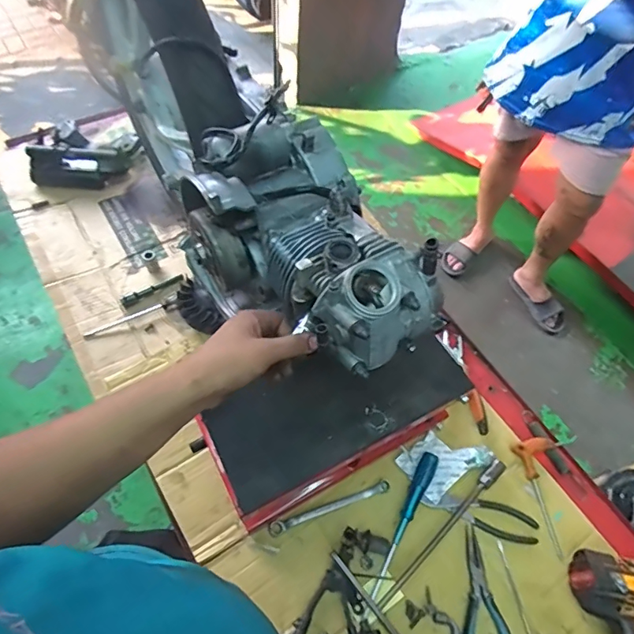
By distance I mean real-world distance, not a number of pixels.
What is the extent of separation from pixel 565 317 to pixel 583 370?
0.20m

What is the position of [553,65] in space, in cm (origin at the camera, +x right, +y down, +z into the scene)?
(57.7, -61.6, 115.8)

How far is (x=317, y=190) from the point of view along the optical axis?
0.58m

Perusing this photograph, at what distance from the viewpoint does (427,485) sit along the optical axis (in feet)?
2.40

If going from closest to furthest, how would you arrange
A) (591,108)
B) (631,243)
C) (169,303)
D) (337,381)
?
(337,381) < (169,303) < (591,108) < (631,243)

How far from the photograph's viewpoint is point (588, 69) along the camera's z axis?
1115 mm

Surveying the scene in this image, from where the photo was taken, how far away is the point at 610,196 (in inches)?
74.92

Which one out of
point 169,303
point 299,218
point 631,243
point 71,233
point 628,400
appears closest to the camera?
point 299,218

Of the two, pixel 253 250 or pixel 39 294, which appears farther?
pixel 39 294

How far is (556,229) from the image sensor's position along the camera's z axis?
1525 millimetres

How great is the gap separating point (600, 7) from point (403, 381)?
0.97 m

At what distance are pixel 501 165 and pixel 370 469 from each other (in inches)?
47.59

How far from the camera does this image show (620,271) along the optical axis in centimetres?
170.0

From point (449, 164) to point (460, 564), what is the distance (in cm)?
198.1

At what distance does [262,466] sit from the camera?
601 mm

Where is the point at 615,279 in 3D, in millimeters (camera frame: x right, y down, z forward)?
(1075, -135, 1706)

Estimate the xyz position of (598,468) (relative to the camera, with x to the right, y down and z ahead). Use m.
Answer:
(0.897, 0.483, 1.506)

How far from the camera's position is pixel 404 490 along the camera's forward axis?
73.5cm

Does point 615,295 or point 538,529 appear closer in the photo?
point 538,529

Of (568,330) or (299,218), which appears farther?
(568,330)

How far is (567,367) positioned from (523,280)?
0.35 metres

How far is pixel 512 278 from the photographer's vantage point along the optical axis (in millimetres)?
1822

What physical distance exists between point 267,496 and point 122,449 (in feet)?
0.78
